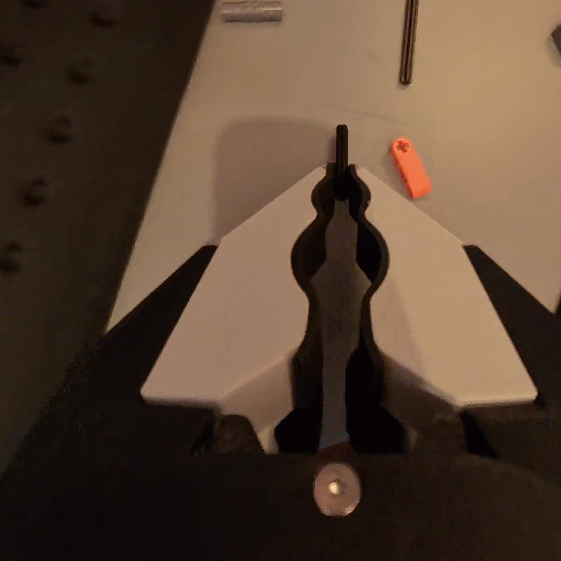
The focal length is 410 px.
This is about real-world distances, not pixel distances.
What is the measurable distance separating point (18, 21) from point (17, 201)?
0.062m

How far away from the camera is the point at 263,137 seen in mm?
156

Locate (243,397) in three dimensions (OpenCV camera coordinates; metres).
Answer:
(-0.005, 0.017, 0.070)

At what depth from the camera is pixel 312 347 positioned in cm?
7.6

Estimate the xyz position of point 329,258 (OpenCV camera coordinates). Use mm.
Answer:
(20, -10, 156)

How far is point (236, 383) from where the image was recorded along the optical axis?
7.1cm

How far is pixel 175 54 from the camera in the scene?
146mm

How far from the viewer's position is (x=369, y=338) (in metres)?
0.075

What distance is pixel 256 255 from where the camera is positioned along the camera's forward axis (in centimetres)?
9.4

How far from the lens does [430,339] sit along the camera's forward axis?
2.86 inches

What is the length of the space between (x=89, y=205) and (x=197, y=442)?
105mm

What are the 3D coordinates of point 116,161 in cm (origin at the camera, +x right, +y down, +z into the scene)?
(-5.4, -4.3, 14.4)

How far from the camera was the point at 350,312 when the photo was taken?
15.6 cm

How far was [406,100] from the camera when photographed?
15.1cm
